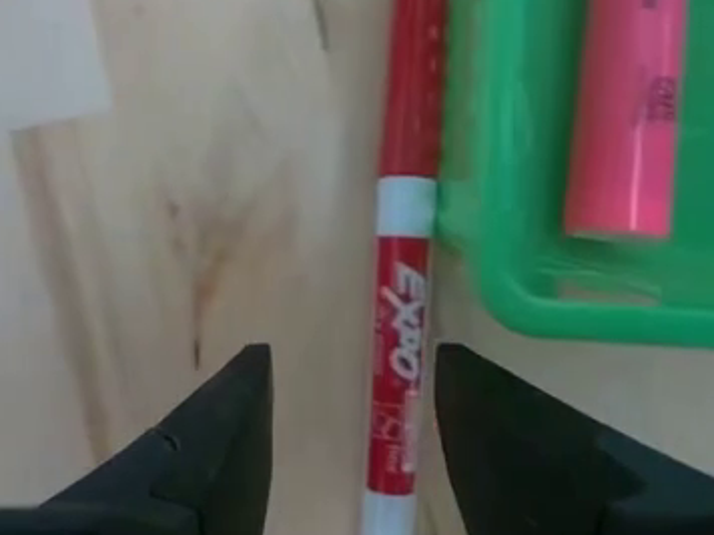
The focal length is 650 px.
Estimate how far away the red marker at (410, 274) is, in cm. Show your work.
Physical size: about 1.0 cm
Edge pixels: (376, 273), (431, 276)
Size in pixels = sqrt((431 - 376)^2 + (276 - 273)^2) = 55 px
Distance = focal length * physical size / size in pixels = 650 * 1.0 / 55 = 11.8 cm
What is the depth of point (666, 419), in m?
0.136
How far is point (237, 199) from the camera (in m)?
0.130
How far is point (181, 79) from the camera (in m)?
0.130
